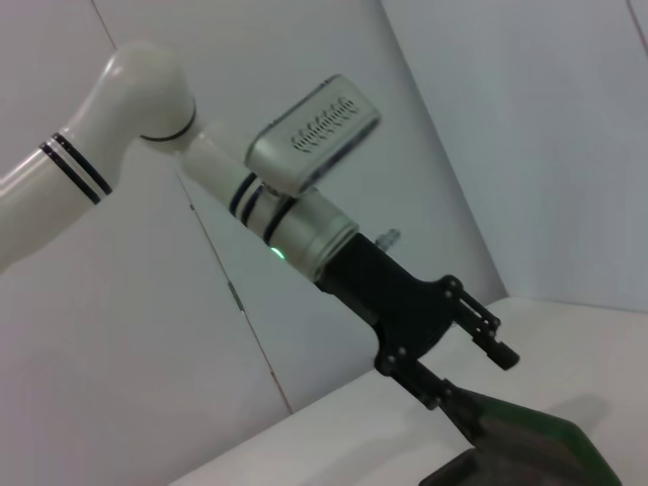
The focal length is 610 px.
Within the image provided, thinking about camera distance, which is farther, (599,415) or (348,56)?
(348,56)

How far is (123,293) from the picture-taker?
74.9cm

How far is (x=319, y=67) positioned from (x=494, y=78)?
234 millimetres

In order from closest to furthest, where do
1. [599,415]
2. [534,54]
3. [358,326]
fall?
[599,415] → [534,54] → [358,326]

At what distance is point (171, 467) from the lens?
78.7cm

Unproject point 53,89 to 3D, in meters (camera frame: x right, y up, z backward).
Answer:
(-0.316, 0.179, -0.706)

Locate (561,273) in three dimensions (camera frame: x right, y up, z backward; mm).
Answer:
(281, -34, -752)

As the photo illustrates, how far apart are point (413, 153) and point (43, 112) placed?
1.546 feet

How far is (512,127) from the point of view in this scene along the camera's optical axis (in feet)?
2.295

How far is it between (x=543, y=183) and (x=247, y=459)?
0.479 meters

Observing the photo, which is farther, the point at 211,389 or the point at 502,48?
the point at 211,389

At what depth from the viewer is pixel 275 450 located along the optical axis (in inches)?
29.29

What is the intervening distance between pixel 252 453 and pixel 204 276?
22.7 cm

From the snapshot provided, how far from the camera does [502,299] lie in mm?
900

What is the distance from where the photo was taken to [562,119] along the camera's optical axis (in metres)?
0.626

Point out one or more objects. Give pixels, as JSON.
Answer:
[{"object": "case", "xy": [531, 446]}]

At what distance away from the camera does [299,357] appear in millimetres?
831

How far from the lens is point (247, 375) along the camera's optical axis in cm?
80.8
